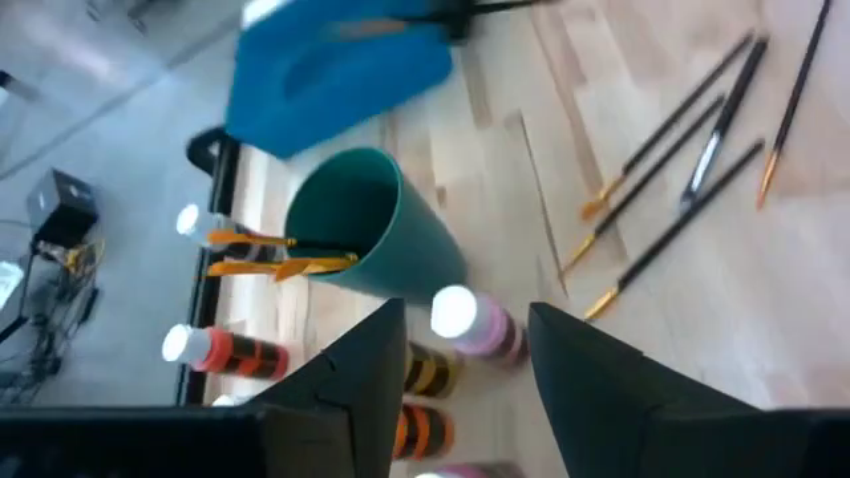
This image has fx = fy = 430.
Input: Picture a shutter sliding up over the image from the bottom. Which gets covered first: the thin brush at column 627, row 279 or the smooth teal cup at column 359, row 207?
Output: The thin brush.
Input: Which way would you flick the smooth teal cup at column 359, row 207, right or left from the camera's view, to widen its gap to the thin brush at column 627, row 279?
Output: Left.
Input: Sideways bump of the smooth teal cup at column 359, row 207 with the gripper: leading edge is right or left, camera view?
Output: Left.
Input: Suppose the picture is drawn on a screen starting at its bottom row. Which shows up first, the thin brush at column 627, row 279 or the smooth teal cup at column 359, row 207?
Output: The thin brush.
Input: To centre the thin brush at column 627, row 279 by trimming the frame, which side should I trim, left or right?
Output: Left.
